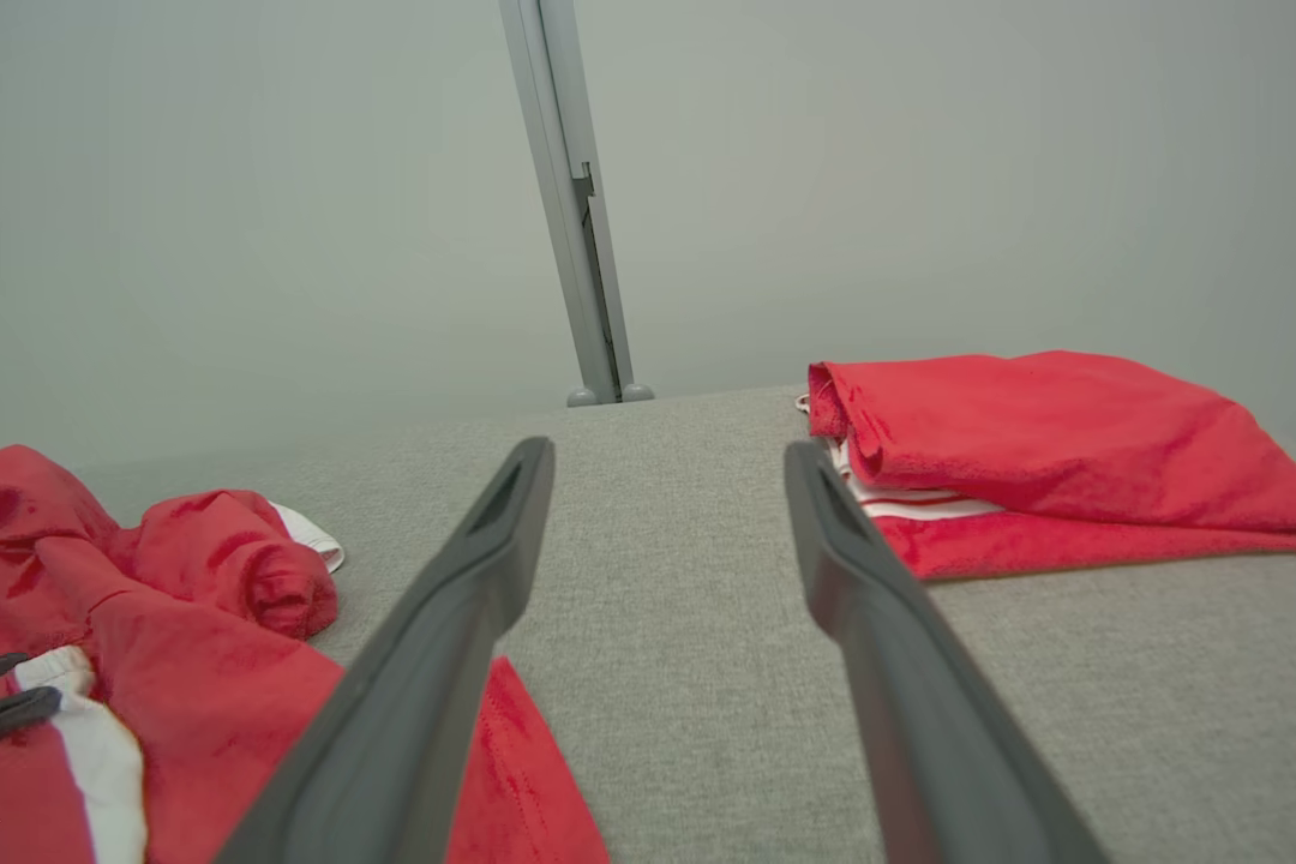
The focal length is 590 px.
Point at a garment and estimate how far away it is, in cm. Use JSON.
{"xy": [1125, 469], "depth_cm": 24.5}
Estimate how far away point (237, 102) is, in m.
0.59
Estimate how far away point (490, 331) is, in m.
0.71
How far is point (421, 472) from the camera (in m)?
0.37
